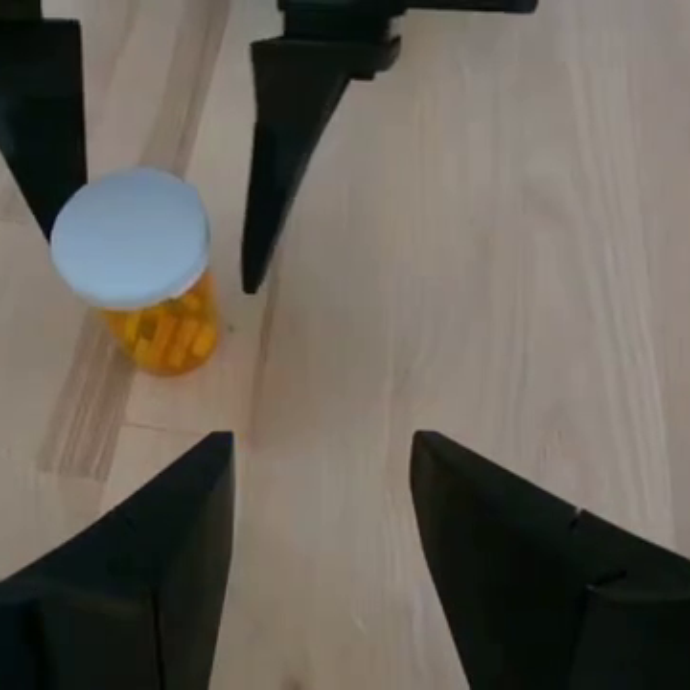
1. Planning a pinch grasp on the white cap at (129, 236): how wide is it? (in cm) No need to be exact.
4 centimeters
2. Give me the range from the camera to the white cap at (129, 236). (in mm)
175 millimeters
